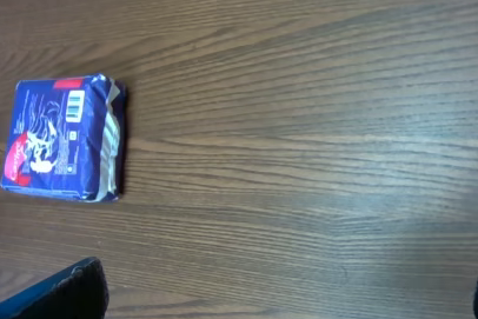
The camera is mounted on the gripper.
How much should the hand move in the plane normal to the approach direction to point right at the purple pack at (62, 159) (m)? Left 0.233 m and down 0.109 m.
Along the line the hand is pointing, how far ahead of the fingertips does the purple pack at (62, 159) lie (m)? 0.272 m.
